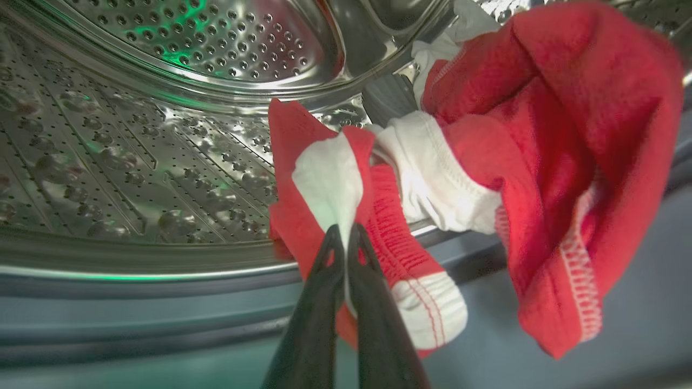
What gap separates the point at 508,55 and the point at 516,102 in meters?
0.022

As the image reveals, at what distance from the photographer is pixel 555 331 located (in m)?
0.082

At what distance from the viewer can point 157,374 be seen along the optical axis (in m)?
0.093

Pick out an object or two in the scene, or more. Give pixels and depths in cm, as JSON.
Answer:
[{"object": "grey gasket", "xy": [162, 318], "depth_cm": 10.7}, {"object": "steel drum", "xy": [162, 135], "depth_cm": 28.3}, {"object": "clothes", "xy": [540, 135], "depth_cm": 11.1}]

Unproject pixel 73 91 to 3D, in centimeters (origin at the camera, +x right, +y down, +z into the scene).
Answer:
(-26.1, -10.0, 24.5)

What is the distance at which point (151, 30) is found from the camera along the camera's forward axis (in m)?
0.293

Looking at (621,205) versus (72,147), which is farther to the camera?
(72,147)

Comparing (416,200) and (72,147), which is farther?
(72,147)

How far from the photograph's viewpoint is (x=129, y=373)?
0.296 ft

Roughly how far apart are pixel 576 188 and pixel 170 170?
309 mm

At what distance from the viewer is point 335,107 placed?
1.254 feet

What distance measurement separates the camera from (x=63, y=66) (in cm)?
24.6

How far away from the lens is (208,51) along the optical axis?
324mm

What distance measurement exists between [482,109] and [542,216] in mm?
78

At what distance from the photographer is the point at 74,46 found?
0.263 metres

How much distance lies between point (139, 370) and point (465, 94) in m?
0.201

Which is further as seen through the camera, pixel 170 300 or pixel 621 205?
pixel 170 300

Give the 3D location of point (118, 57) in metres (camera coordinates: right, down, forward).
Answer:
(-0.255, -0.154, 0.292)
